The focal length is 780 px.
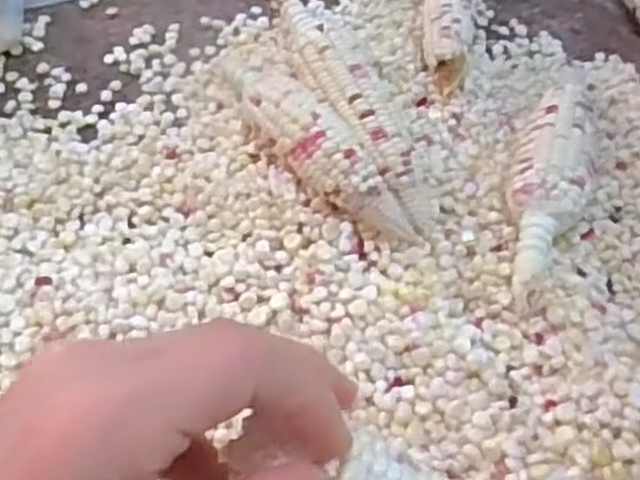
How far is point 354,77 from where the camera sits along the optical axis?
0.52m

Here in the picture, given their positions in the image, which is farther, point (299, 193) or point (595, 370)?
point (299, 193)

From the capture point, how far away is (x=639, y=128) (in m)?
0.57

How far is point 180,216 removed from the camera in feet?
1.67

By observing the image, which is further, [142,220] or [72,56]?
[72,56]

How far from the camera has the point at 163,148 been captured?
0.54m

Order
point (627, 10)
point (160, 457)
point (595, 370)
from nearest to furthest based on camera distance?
point (160, 457), point (595, 370), point (627, 10)

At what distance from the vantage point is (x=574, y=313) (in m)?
0.46

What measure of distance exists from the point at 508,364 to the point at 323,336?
0.11 meters

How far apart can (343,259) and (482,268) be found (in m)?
0.09

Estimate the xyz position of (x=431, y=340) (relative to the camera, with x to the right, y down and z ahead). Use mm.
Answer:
(62, 56, 438)

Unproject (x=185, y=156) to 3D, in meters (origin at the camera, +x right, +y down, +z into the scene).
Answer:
(-0.092, -0.057, 0.536)

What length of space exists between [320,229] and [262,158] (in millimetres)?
69

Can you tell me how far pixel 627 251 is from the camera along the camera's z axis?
1.691ft

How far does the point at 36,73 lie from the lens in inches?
23.83

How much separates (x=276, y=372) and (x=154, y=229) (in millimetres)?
337

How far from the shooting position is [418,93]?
582 millimetres

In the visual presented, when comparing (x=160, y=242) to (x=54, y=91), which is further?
(x=54, y=91)

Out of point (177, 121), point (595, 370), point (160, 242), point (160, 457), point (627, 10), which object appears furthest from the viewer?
point (627, 10)

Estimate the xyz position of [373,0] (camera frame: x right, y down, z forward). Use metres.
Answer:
(0.046, -0.206, 0.666)

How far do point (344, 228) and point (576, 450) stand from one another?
0.18m

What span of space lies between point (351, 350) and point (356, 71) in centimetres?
19.4

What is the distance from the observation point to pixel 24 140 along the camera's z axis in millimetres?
555
